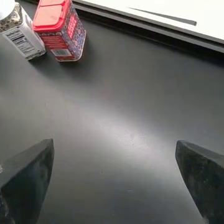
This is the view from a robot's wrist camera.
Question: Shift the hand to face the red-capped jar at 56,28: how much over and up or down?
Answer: Left by 2.6in, up by 2.7in

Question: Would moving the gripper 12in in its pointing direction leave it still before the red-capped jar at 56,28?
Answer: No

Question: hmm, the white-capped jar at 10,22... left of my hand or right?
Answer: Left

